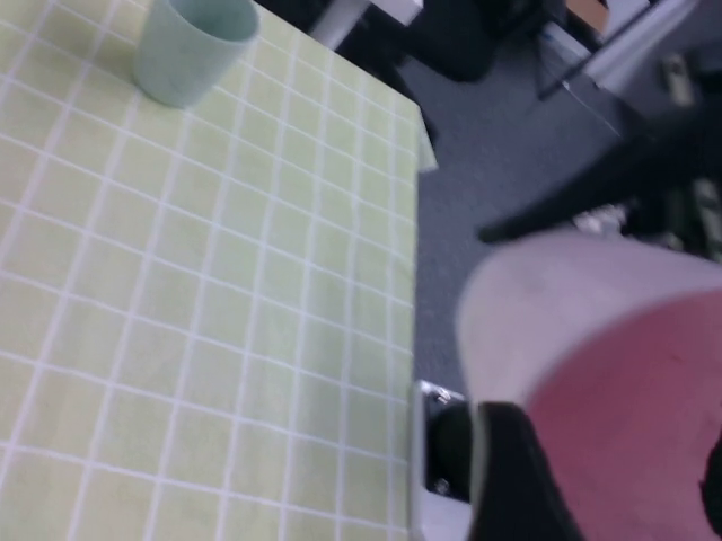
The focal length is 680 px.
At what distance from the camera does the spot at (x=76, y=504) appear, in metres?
0.372 metres
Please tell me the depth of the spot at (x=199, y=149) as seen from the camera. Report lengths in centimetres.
57.3 centimetres
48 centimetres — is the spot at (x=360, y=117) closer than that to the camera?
no
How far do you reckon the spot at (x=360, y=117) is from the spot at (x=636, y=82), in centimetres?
247.9 centimetres
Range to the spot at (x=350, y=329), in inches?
22.4 inches
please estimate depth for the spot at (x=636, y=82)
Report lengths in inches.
112.3 inches
